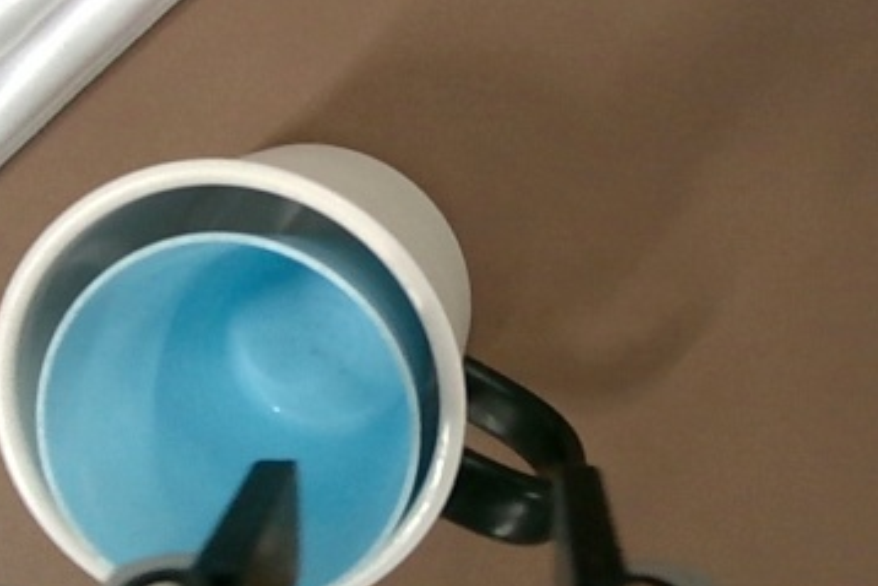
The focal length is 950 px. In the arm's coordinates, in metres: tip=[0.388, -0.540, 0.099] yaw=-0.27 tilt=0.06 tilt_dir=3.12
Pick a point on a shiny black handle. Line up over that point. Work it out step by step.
Shiny black handle: at (501, 501)
Spot straight below the gripper: (434, 499)
Error right in the picture ≈ 0.012 m
Error up in the picture ≈ -0.009 m
Picture right, in the arm's axes = (cos(yaw), sin(yaw)) = (cos(-0.27), sin(-0.27)) = (0.964, -0.267)
Picture up, in the arm's axes = (-sin(yaw), cos(yaw)) = (0.267, 0.964)
Move = error right × picture right + error up × picture up = 0.012 × (0.964, -0.267) + (-0.009) × (0.267, 0.964) = (0.009, -0.012) m
New position = tip + move = (0.388, -0.540) + (0.009, -0.012) = (0.397, -0.552) m
Distance to move = √(0.009² + (-0.012)²) = 0.015 m
Already lined up (within 0.02 m)? 0.015 < 0.02, so yes
